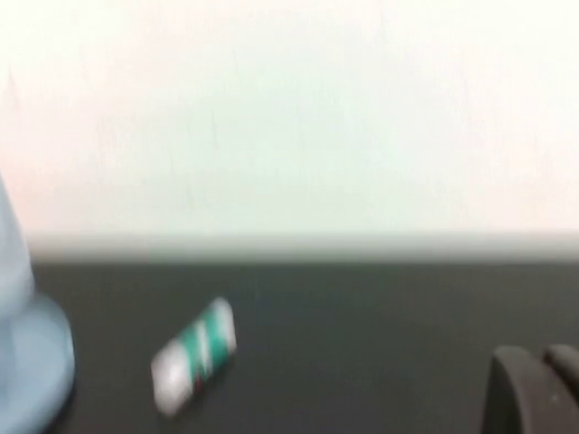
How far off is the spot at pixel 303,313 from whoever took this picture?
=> 54.2 cm
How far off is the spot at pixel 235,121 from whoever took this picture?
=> 58.3 cm
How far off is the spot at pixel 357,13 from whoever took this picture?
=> 54.6 cm
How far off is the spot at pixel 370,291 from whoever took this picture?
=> 57.5 cm
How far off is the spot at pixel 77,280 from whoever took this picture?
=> 56.4 cm
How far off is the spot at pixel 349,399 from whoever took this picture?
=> 46.1 cm
